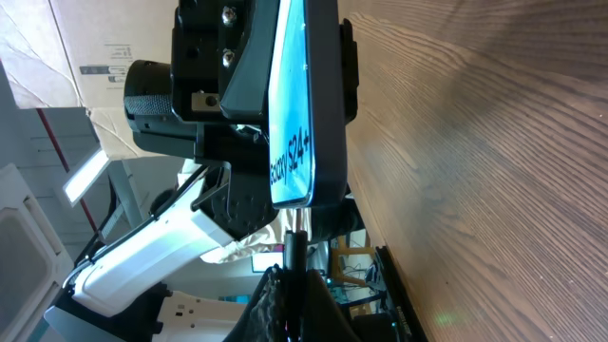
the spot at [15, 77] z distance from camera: 68.6 centimeters
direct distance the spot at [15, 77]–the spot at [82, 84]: 13.6 centimeters
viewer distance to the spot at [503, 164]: 25.4 centimeters
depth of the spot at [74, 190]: 209.2 centimeters
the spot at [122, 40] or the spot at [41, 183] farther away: The spot at [41, 183]
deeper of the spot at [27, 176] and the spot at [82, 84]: The spot at [27, 176]
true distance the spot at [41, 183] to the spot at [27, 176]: 11.6 centimeters
